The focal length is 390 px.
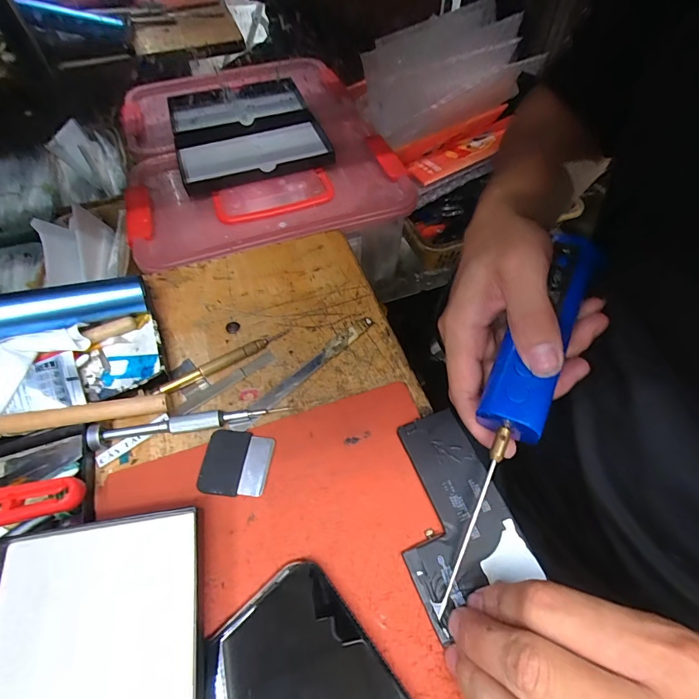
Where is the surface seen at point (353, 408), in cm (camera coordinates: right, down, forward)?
(0.3, 4.0, 26.1)

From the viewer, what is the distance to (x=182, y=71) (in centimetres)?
55.0

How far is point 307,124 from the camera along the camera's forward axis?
48.9 centimetres

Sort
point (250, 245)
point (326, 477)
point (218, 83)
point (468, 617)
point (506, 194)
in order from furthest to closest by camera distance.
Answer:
point (218, 83), point (250, 245), point (506, 194), point (326, 477), point (468, 617)

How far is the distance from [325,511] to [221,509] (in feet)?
0.200

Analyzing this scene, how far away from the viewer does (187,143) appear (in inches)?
18.03

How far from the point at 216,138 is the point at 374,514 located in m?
0.463

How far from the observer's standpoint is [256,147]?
0.477 m

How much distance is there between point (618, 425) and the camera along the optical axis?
0.266 metres

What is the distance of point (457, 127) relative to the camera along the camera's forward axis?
1.621 feet

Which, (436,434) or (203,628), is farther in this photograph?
(436,434)

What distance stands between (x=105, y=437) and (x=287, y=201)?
301 mm

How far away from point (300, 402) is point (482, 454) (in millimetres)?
123

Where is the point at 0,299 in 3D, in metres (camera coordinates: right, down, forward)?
(-0.227, -0.032, 0.251)

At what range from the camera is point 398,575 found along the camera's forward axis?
0.211 m

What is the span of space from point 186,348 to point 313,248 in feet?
0.460

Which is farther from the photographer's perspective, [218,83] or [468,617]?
[218,83]

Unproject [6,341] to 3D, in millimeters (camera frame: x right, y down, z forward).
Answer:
(-228, -5, 257)

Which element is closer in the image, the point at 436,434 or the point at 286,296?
the point at 436,434

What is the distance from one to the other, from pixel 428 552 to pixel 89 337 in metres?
0.273

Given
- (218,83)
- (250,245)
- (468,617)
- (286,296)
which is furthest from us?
(218,83)

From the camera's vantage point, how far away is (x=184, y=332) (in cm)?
30.2

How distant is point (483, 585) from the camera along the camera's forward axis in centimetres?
20.1
